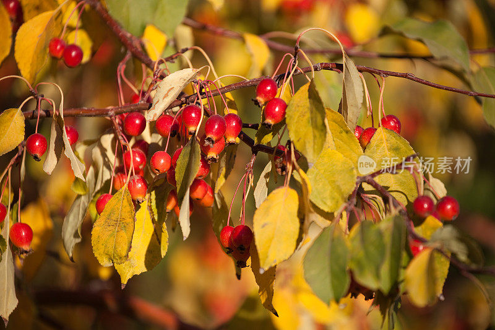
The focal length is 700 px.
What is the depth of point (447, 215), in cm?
25.2
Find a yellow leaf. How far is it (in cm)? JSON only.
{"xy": [141, 246], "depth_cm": 28.3}
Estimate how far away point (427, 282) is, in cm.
22.9
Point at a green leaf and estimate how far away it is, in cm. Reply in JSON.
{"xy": [435, 38], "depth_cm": 38.4}
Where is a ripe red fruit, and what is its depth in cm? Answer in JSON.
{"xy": [274, 112], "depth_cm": 25.4}
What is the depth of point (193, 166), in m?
0.25
